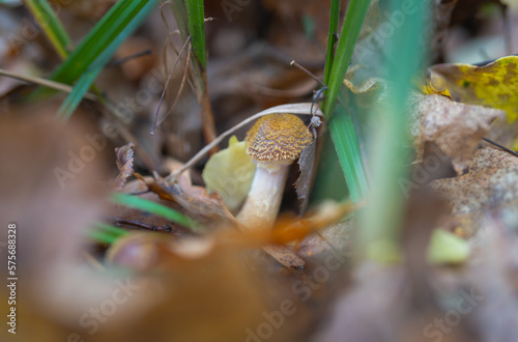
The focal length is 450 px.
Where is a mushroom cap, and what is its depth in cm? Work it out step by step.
Pixel: (278, 138)
Endpoints: (247, 144), (310, 133)
Span in pixels = sqrt((310 - 247)**2 + (144 - 133)**2) = 64 px
True span ~ 2.8 cm
Depth = focal length * true span / span in pixels = 450 * 2.8 / 64 = 19.7 cm
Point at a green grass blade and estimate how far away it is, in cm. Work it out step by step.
Pixel: (348, 152)
Endpoints: (337, 106), (361, 199)
Span in pixels = sqrt((361 - 337)**2 + (199 - 106)**2) = 96 px
True span ~ 3.9 cm
Depth = focal length * true span / span in pixels = 450 * 3.9 / 96 = 18.3 cm
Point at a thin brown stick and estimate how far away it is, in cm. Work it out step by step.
Pixel: (217, 140)
Endpoints: (167, 177), (310, 103)
Span in pixels = sqrt((310 - 167)**2 + (177 - 103)**2) = 161 px
True span ~ 7.1 cm
Depth = focal length * true span / span in pixels = 450 * 7.1 / 161 = 19.8 cm
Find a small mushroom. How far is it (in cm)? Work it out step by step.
Pixel: (271, 165)
Endpoints: (254, 227), (285, 114)
Span in pixels = sqrt((285 - 254)**2 + (227 - 114)**2) = 117 px
True span ~ 5.1 cm
Depth = focal length * true span / span in pixels = 450 * 5.1 / 117 = 19.6 cm
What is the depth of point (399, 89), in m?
0.135
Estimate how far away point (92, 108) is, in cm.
24.2
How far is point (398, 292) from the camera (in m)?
0.139
